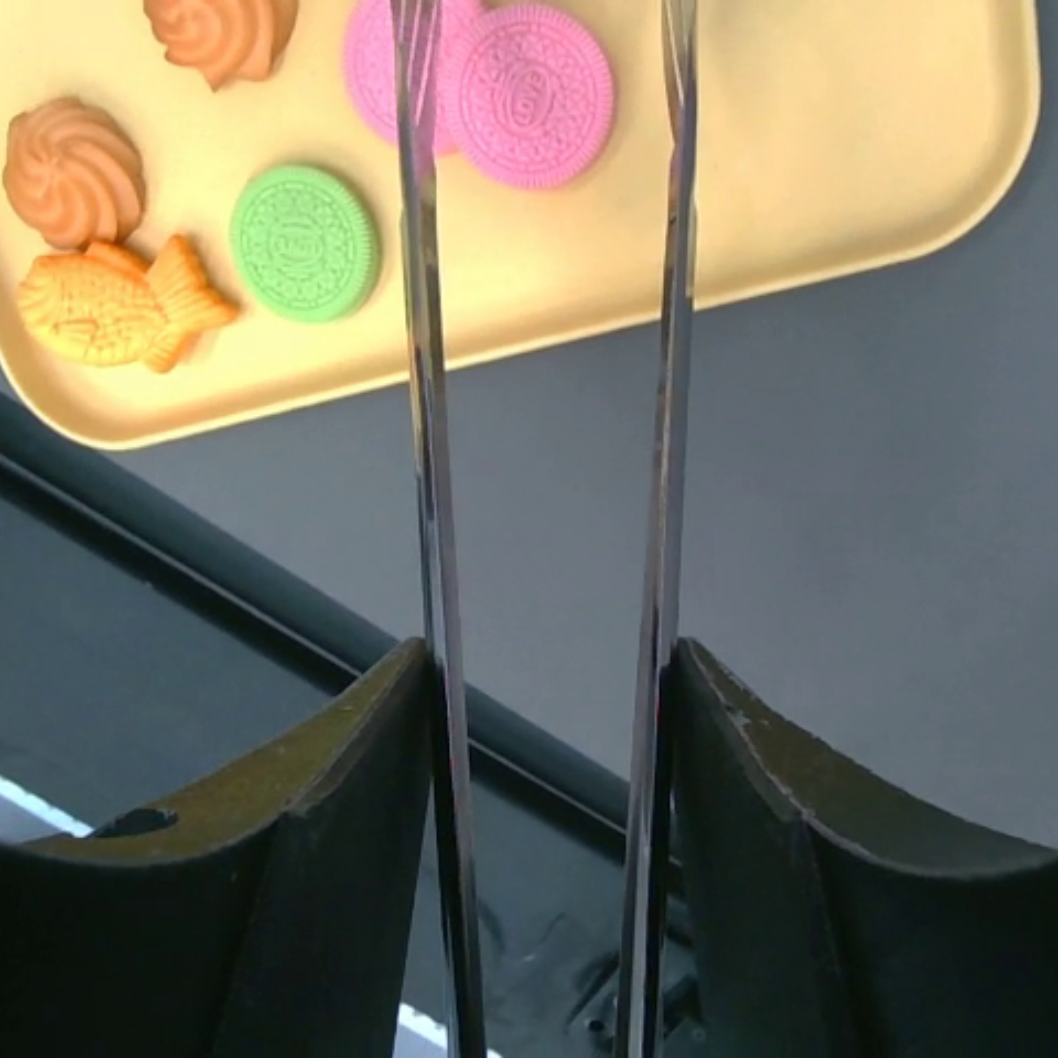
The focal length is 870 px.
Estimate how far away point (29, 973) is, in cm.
3.9
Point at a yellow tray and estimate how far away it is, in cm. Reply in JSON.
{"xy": [865, 122], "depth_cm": 22.3}
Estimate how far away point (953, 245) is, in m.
0.232
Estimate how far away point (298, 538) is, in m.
0.296
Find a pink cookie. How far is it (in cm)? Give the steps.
Location: (525, 89)
Edges: (448, 114), (611, 79)
Apparent size = √((611 - 448)² + (114 - 79)²) = 167 px
Actual size ≈ 4.4 cm
Distance from the camera = focal length · actual size / apparent size = 870 · 4.4 / 167 = 22.9 cm
